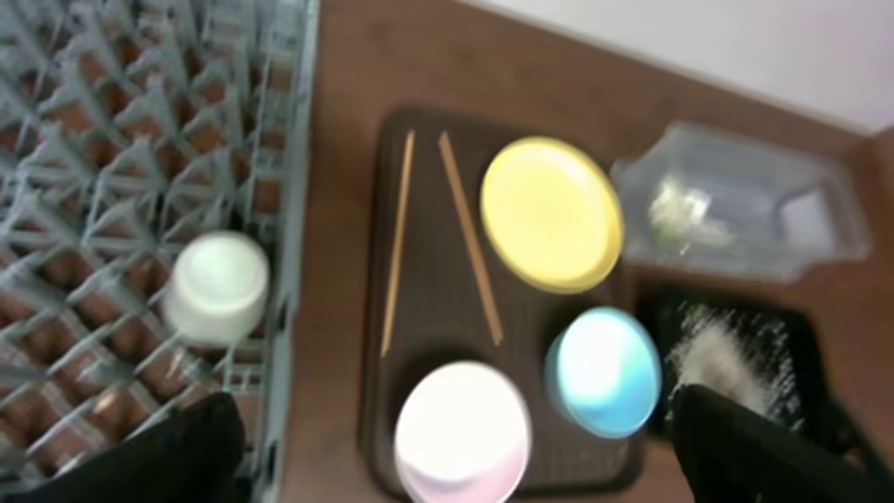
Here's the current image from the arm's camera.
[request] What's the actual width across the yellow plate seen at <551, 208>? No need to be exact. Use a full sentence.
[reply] The breadth of the yellow plate seen at <551, 208> is about 0.19m.
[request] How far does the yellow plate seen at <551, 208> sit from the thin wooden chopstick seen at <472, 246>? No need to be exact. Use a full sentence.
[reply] The Euclidean distance from the thin wooden chopstick seen at <472, 246> to the yellow plate seen at <551, 208> measures 0.12m.
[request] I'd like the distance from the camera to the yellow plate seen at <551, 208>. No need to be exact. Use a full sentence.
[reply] From the viewpoint of this photo, the yellow plate seen at <551, 208> is 0.54m away.
